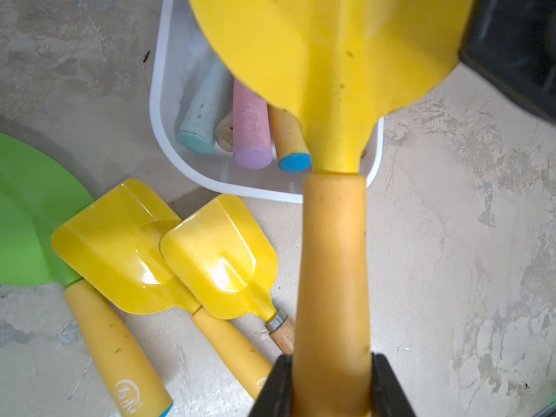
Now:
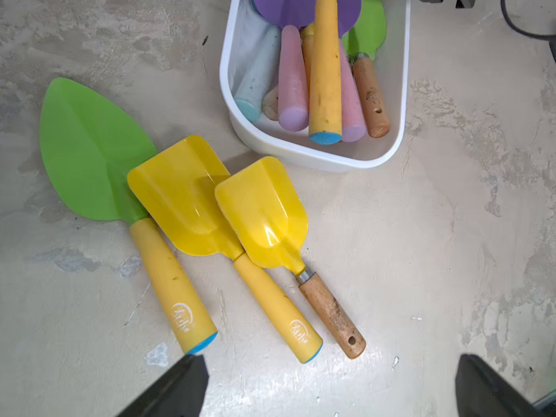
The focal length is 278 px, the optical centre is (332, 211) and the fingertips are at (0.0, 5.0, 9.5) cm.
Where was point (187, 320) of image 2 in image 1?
[133, 399]
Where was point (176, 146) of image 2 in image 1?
[111, 193]
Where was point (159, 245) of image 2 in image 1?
[99, 310]
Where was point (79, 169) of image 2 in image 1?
out of view
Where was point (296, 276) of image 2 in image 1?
[265, 322]
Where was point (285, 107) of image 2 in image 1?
[240, 145]
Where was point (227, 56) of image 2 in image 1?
[157, 89]
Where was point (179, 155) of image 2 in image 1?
[116, 203]
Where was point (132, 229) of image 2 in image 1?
[67, 293]
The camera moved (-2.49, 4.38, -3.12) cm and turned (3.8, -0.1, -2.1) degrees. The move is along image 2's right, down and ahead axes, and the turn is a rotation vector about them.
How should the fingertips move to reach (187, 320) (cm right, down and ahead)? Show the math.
Same point in image 1: (133, 399)
Lens distortion: small
Without the rotation = (133, 399) rotated by (-3.8, 0.1, 2.1) degrees = (117, 419)
Shift in y = 419 − 320 = 99 px
Pixels from centre = 419 − 211 = 208 px
Depth = (focal length × move down − pixels from centre × move ahead) ÷ shift = (278 × 4.38 − 208 × (-3.12)) ÷ 99 = (1217.64 − (-648.96)) ÷ 99 = 1866.6 ÷ 99 = 18.9 cm
Right of the camera ≈ -9.9 cm
Down from the camera ≈ 7.0 cm
From the fingertips = (right, down, depth) − fingertips = (-9.9, 7.0, 18.9) − (0.0, 5.0, 9.5) = (-9.9, 2.0, 9.4) cm
Between the fingers? no
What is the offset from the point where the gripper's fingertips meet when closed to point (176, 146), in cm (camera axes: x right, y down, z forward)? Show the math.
Same point in image 1: (111, 193)
Lens distortion: small
Without the rotation = (111, 193) rotated by (-3.8, 0.1, 2.1) degrees = (113, 203)
Shift in x = 113 − 176 = -63 px
Pixels from centre = 113 − 332 = -219 px
Depth = (focal length × move right − pixels from centre × move ahead) ÷ shift = (278 × (-2.49) − (-219) × (-3.12)) ÷ (-63) = (-692.22 − 683.28) ÷ (-63) = -1375.5 ÷ (-63) = 21.8 cm
Right of the camera ≈ -12.2 cm
Down from the camera ≈ -4.8 cm
From the fingertips = (right, down, depth) − fingertips = (-12.2, -4.8, 21.8) − (0.0, 5.0, 9.5) = (-12.2, -9.8, 12.3) cm
Between the fingers? no
